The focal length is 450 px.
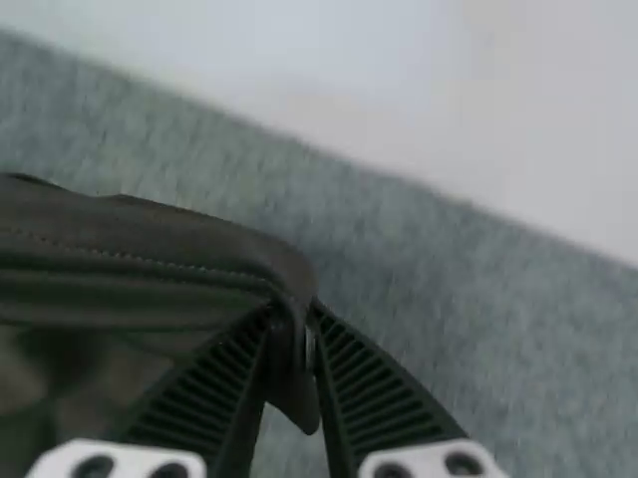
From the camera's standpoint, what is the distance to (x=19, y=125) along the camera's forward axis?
0.282 metres

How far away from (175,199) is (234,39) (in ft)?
0.369

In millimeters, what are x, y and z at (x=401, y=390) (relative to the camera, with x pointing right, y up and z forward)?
(15, -32, 95)

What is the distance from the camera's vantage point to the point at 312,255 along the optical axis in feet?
0.998

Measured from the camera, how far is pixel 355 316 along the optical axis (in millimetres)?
294

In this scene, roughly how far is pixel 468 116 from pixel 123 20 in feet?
0.777

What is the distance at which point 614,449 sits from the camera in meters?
0.313

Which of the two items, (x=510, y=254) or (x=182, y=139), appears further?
(x=510, y=254)

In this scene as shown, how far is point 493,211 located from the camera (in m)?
0.353

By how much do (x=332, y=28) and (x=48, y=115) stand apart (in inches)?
7.50

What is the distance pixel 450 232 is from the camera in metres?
0.347

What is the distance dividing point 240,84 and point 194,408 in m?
0.266

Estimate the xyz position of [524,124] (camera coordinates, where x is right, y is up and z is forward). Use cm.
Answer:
(13.1, 7.7, 30.2)

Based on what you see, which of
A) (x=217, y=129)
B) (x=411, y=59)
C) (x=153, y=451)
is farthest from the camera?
(x=217, y=129)

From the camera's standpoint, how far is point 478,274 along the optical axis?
33.9 cm

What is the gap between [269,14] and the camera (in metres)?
0.284

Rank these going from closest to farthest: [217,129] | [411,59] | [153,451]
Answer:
[153,451] < [411,59] < [217,129]

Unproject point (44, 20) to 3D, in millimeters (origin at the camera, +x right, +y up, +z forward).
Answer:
(-189, 146, 298)

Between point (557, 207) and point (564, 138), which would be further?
point (557, 207)

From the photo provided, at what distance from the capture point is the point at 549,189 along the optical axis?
1.082 feet

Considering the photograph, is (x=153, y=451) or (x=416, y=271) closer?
(x=153, y=451)

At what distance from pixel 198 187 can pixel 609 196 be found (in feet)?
0.963

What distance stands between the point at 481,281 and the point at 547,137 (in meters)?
0.110
